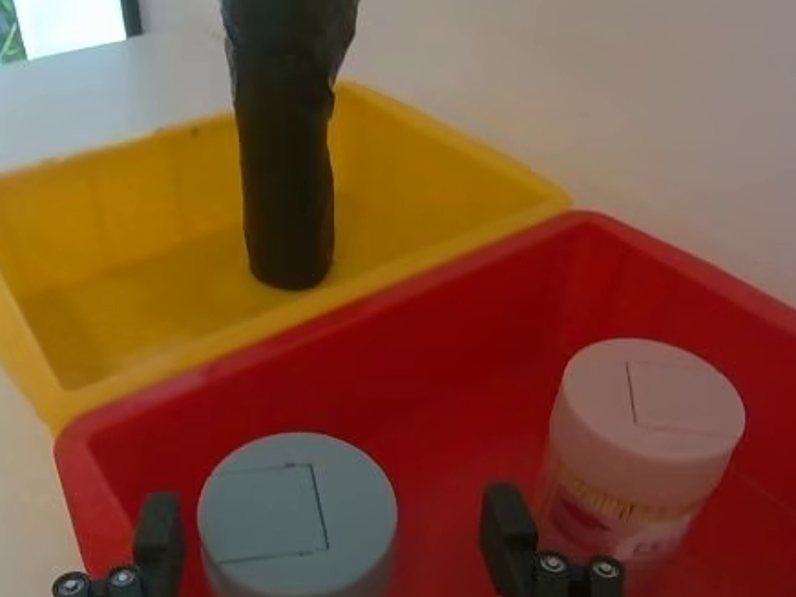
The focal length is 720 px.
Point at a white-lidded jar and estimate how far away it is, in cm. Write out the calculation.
Location: (649, 420)
Opposite edges: (552, 420), (706, 496)
Size in pixels = sqrt((706 - 552)**2 + (496 - 420)**2) = 172 px
Actual size ~ 4.6 cm
Depth = focal length * actual size / size in pixels = 720 * 4.6 / 172 = 19.3 cm
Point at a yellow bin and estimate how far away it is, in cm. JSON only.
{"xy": [101, 265], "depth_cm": 39.7}
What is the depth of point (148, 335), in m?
0.36
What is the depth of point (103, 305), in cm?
37.6
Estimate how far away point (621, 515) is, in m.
0.21
